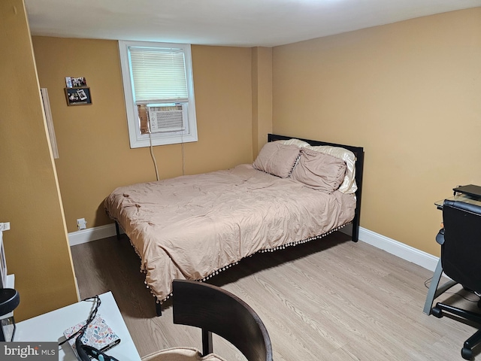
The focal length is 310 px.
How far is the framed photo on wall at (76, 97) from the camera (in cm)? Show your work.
Opposite edges: (65, 97), (91, 96)
Actual size ≈ 26.1 cm
Size in the image = √((91 - 65)² + (97 - 96)²) = 26 px
Depth = focal length · actual size / size in the image = 310 · 26.1 / 26 = 311.2 cm
